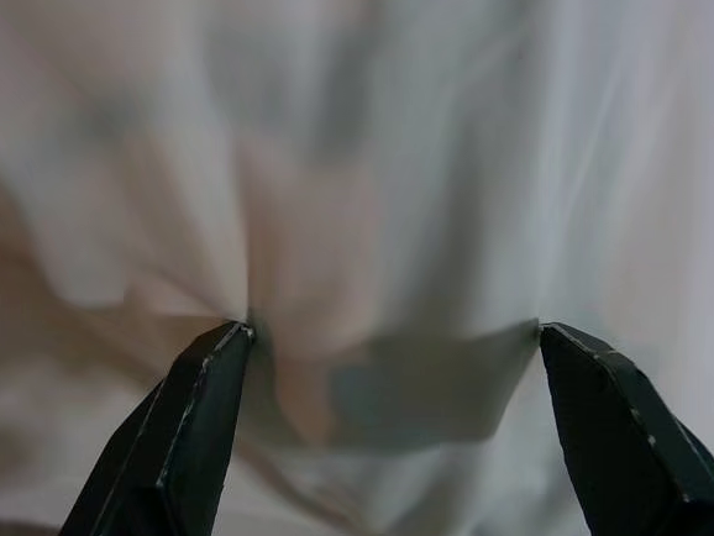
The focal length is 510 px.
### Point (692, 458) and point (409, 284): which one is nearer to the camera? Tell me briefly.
Of point (692, 458) and point (409, 284), the camera is closer to point (692, 458).

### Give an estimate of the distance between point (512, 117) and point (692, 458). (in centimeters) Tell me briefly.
The direct distance between point (512, 117) and point (692, 458) works out to 6.2 centimetres.

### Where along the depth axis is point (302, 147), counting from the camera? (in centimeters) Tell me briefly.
In this image, the depth of point (302, 147) is roughly 9.3 centimetres.

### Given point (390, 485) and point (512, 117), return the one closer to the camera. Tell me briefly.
Weighing point (390, 485) against point (512, 117) for camera distance, the nearer is point (512, 117).

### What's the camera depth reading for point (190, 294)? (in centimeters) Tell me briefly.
The distance between the lens and point (190, 294) is 10.7 centimetres.

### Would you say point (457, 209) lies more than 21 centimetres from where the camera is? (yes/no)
No.

